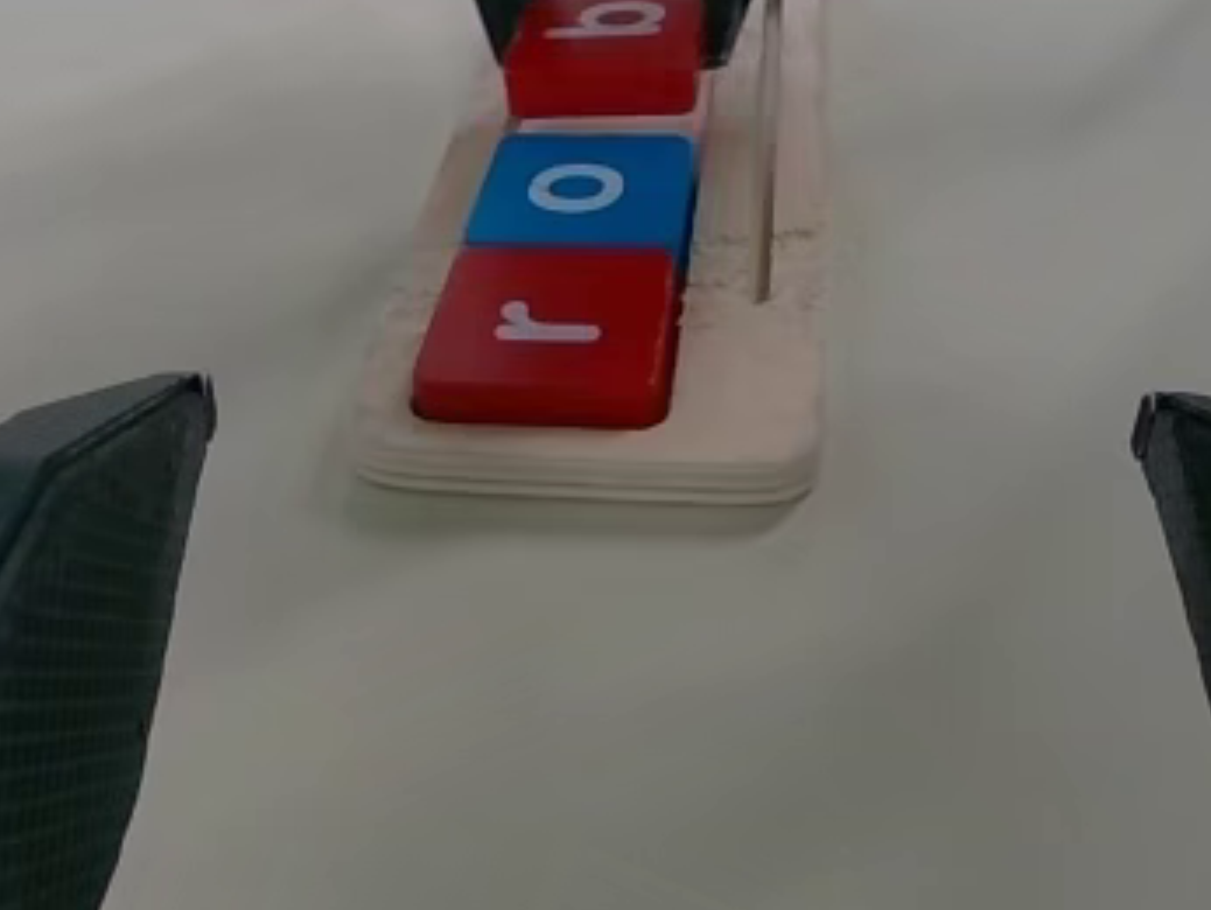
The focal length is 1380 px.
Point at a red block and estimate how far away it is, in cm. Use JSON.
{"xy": [547, 337], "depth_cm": 18.3}
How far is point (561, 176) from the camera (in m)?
0.21
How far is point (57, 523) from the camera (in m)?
0.07
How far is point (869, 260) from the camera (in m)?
0.21
